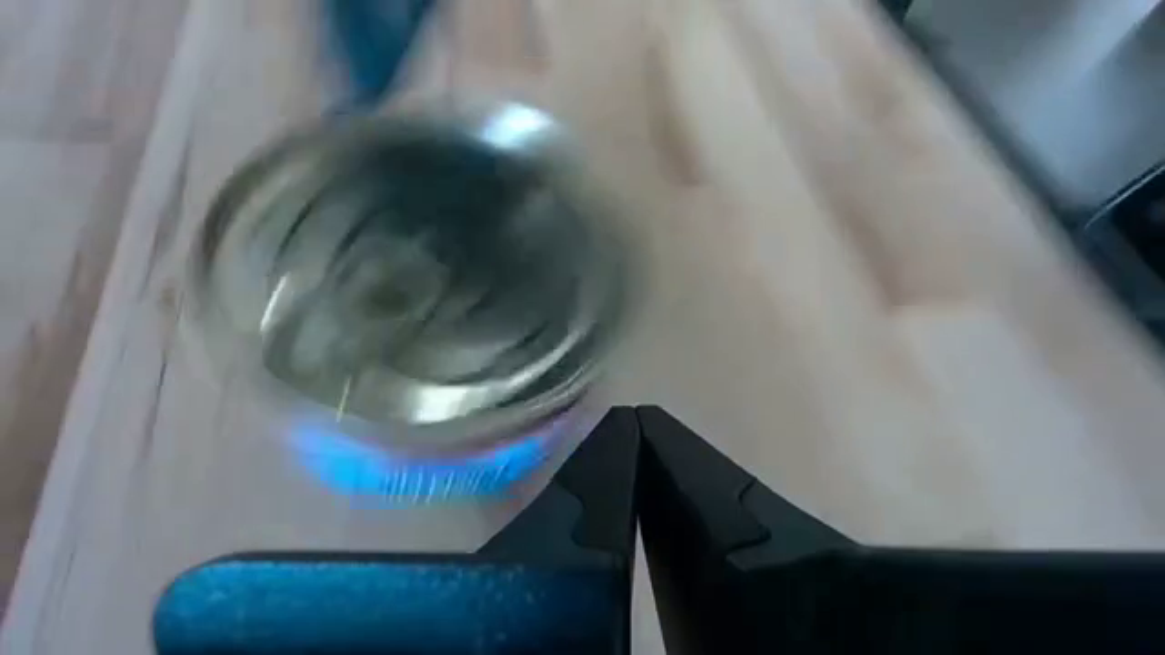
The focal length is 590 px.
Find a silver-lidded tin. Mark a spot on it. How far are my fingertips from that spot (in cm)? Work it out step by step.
Where the fingertips would meet: pixel (641, 436), depth ≈ 11.0 cm
Silver-lidded tin: pixel (410, 275), depth ≈ 15.4 cm
Forward = object depth - fingertip depth = 15.4 - 11.0 = 4.4 cm
Right of the fingertips ≈ -5.6 cm
Down from the fingertips ≈ -3.4 cm
Straight-line distance = sqrt(forward^2 + right^2 + down^2) = sqrt(4.4^2 + (-5.6)^2 + (-3.4)^2) = 7.9 cm
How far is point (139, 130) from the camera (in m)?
0.178
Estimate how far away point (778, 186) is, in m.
0.214
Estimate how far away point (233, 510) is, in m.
0.123
